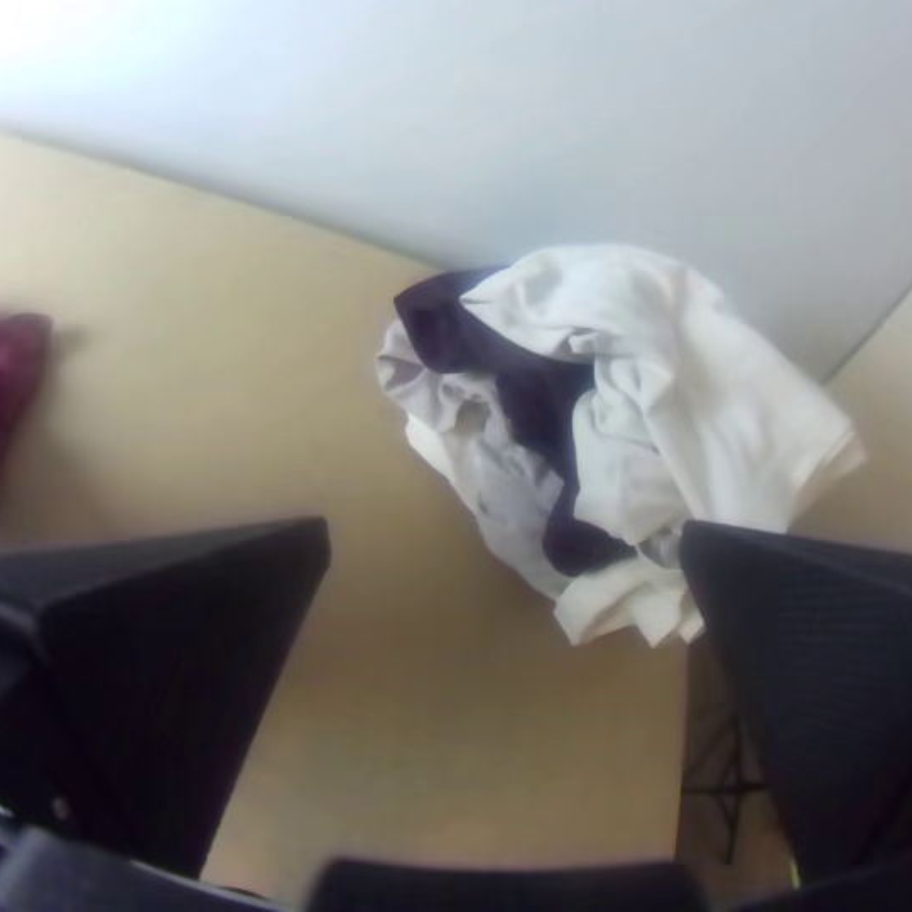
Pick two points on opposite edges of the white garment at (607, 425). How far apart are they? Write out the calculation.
Physical size ≈ 23.1 cm
Edge pixels: (483, 534), (735, 314)
Apparent size = √((735 - 483)² + (534 - 314)²) = 335 px
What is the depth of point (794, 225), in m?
0.65
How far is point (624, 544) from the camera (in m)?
0.35
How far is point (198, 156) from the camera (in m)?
0.67
